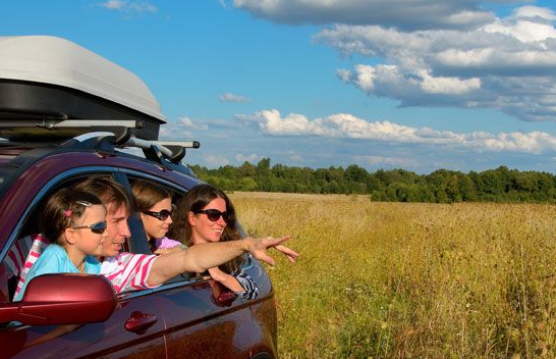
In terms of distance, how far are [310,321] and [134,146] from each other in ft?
16.2

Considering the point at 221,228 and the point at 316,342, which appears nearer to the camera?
the point at 221,228

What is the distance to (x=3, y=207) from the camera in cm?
275

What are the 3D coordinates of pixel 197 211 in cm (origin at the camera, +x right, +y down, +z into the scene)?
(-44, 17, 433)

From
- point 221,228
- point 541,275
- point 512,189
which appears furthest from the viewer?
point 512,189

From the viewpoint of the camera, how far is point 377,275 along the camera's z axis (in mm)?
12141

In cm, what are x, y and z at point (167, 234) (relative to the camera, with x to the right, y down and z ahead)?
(-65, 32, 473)

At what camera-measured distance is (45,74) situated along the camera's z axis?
14.7 ft

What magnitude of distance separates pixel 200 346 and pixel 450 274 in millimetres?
6107

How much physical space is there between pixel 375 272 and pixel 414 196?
4344 cm

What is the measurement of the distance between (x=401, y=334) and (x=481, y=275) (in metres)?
3.36

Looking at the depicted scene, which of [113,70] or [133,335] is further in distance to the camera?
[113,70]

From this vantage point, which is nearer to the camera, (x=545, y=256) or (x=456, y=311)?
(x=456, y=311)

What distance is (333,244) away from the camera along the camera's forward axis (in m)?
17.5

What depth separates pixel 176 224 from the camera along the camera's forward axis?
456cm

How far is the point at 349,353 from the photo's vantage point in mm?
7226

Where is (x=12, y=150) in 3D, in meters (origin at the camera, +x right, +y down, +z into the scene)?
(-1.10, -0.12, 3.34)

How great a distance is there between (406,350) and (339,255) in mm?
9751

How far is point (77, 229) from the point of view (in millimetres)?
3166

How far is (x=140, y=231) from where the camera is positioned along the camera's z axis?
3.89 metres

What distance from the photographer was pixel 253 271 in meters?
4.84

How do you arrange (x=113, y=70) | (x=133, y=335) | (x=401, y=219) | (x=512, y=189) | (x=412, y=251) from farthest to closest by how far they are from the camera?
(x=512, y=189), (x=401, y=219), (x=412, y=251), (x=113, y=70), (x=133, y=335)

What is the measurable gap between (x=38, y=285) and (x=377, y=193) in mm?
56144
